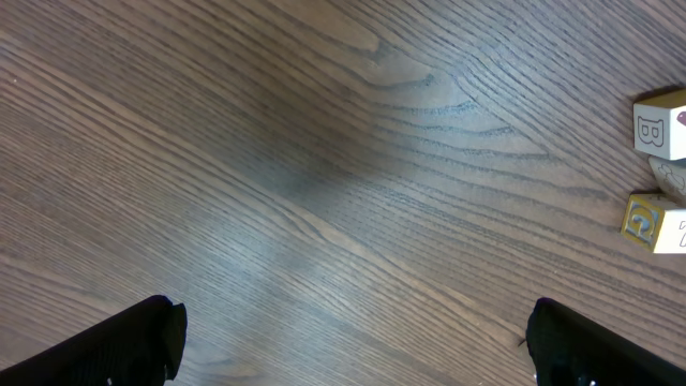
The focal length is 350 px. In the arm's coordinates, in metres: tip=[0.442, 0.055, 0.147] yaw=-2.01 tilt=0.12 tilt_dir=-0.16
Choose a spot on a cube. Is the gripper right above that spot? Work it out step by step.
Cube: at (660, 110)
Going straight down, the gripper lands at: (350, 169)
Offset right in the picture ≈ 0.173 m
Offset up in the picture ≈ 0.045 m
Picture right, in the arm's axes = (cos(yaw), sin(yaw)) = (cos(-2.01), sin(-2.01)) = (-0.425, -0.905)
Picture up, in the arm's axes = (-sin(yaw), cos(yaw)) = (0.905, -0.425)
Move = offset right × picture right + offset up × picture up = 0.173 × (-0.425, -0.905) + 0.045 × (0.905, -0.425) = (-0.033, -0.176) m
Target = tip + move = (0.442, 0.055) + (-0.033, -0.176) = (0.409, -0.121) m
Length of the move = √((-0.033)² + (-0.176)²) = 0.179 m
Lined up (within 0.02 m)? 0.179 ≥ 0.02, so no
